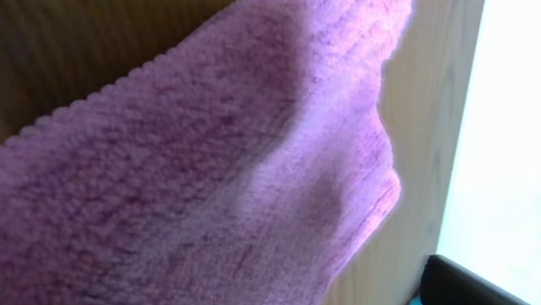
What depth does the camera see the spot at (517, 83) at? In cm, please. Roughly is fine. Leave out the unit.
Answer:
39
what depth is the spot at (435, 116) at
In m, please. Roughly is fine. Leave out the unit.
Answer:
0.30
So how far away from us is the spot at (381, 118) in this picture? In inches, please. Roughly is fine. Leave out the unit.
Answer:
8
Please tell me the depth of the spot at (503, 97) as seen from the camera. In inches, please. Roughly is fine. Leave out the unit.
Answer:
16
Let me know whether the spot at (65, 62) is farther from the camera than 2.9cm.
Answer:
yes
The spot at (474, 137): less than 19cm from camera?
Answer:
no
